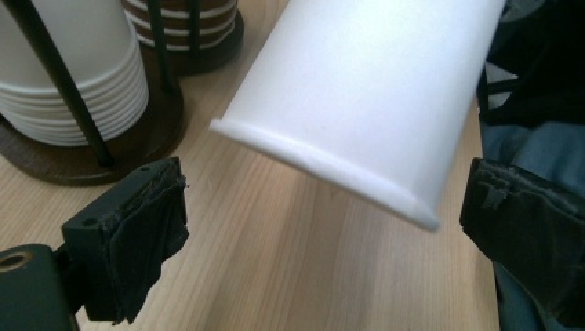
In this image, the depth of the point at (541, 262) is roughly 0.06 metres.
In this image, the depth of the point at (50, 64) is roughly 0.10 metres.
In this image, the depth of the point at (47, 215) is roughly 0.16 metres.
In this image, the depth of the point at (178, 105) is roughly 0.20 metres.
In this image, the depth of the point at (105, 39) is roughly 0.14 metres.
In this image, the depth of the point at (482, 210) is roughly 0.08 metres.
